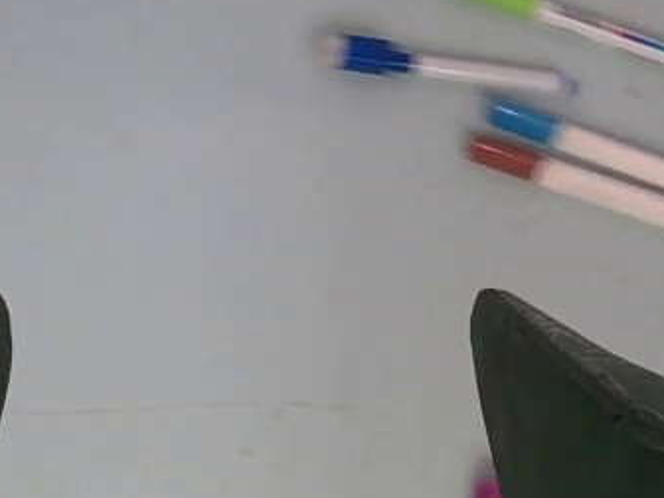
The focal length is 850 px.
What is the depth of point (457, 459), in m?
0.34
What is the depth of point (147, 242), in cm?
34.6
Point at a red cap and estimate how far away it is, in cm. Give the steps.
Location: (502, 155)
Opposite edges: (469, 144), (536, 167)
Span in the image = sqrt((536 - 469)^2 + (167 - 144)^2) = 71 px
Physical span ≈ 3.0 cm
Depth = focal length * physical span / span in the image = 850 * 3.0 / 71 = 35.9 cm
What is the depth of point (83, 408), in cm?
32.9
